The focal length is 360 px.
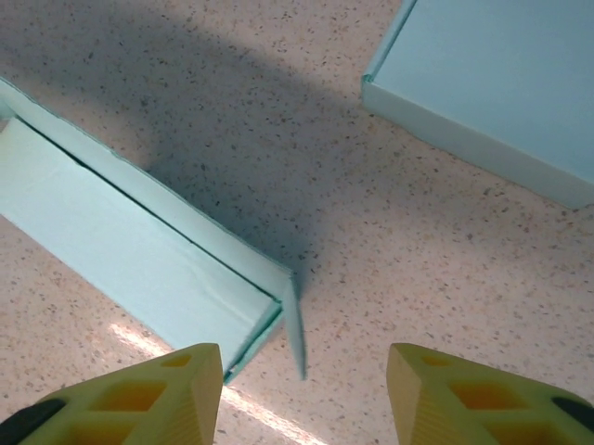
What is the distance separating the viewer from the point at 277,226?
0.25 metres

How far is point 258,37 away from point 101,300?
22.7 cm

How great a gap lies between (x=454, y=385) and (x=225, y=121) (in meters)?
0.24

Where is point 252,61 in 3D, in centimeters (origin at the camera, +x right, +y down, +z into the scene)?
(-3.4, -12.2, 26.7)

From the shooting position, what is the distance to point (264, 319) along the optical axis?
0.14 metres

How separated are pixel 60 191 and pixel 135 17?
0.20 m

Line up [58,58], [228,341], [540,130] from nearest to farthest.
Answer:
[228,341] → [540,130] → [58,58]

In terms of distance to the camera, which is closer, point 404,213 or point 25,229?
point 25,229

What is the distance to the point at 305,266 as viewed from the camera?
0.25 m

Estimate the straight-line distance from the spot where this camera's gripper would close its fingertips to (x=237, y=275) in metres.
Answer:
0.06

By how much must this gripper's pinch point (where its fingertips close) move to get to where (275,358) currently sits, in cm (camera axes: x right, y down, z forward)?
(-1.7, 5.5, 15.2)

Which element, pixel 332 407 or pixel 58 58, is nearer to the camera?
pixel 332 407

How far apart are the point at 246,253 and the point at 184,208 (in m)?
0.03

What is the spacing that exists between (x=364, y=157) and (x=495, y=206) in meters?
0.09

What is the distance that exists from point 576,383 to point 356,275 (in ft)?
0.48

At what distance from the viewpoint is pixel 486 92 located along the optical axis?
201 mm

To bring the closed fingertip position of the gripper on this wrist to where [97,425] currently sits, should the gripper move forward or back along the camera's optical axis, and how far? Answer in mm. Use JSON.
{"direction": "back", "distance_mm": 35}

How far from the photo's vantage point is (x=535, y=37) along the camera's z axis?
19.9cm

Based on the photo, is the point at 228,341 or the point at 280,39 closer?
the point at 228,341

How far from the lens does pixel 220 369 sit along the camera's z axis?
0.305ft

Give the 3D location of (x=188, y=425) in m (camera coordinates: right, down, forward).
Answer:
(-0.021, 0.038, 0.069)

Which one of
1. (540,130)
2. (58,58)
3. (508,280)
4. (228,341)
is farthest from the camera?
(58,58)

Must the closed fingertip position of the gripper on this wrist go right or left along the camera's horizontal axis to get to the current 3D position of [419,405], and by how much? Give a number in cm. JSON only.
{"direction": "right", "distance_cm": 2.2}

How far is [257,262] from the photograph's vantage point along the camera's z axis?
140mm

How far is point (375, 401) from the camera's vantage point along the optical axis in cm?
23.3

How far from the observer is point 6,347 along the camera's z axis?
0.898 ft

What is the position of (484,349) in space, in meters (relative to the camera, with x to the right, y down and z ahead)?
(0.117, 0.078, 0.226)
